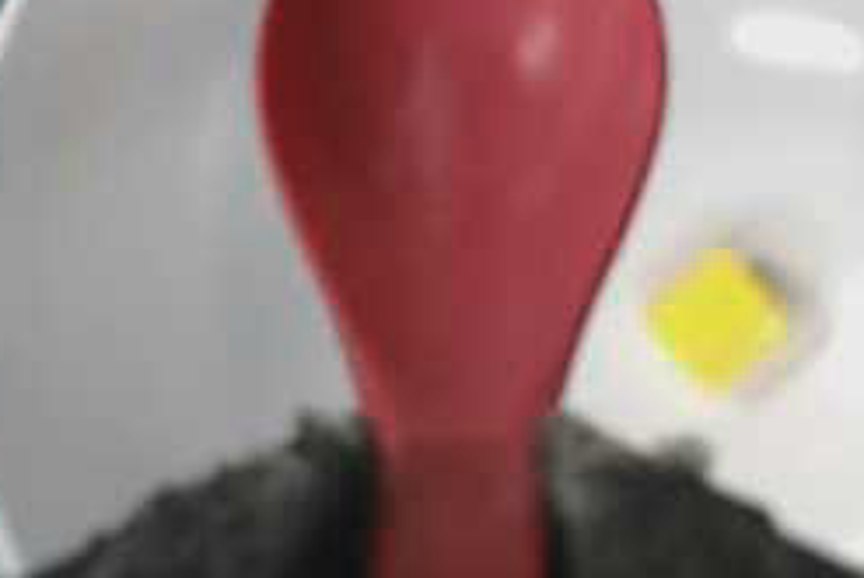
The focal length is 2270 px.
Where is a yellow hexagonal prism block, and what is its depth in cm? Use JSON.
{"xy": [718, 313], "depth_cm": 29.4}
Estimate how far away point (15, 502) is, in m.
0.263
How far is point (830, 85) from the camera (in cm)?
29.7
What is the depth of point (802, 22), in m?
0.297
